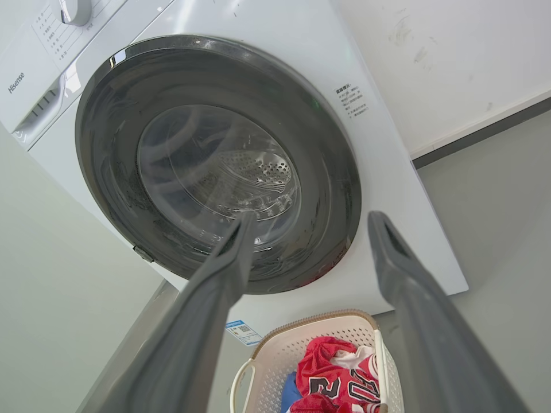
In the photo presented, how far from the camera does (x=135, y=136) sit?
1.592 feet

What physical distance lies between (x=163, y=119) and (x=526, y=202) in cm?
83.9

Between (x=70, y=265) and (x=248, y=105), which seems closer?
(x=248, y=105)

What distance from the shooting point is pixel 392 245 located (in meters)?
0.089

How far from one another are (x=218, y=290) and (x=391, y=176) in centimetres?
41.6

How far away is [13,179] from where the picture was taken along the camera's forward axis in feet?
3.812

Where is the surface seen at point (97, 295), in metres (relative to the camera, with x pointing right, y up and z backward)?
(-0.740, -0.371, -1.253)

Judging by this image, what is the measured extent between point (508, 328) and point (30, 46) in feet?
3.105

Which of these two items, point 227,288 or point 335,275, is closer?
point 227,288

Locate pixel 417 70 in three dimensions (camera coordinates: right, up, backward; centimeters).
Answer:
(45.0, 43.5, -84.5)

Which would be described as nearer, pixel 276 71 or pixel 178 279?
pixel 276 71

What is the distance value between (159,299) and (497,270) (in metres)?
1.425

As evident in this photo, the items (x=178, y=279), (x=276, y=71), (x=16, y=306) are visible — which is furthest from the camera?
(x=16, y=306)

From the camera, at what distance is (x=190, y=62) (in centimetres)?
36.5

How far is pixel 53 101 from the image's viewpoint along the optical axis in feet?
1.622

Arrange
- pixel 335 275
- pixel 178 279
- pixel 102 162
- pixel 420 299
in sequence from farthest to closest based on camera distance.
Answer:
pixel 178 279
pixel 335 275
pixel 102 162
pixel 420 299

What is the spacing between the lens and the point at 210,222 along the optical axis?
0.626 metres

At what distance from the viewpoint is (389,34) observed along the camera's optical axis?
80.9cm

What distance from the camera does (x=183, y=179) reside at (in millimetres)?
568

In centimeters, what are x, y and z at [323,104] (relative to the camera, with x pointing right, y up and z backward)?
(6.2, 13.2, -35.8)

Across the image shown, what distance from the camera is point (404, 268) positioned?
0.257 feet

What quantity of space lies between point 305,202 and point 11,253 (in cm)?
116.7

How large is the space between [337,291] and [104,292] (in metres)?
1.100
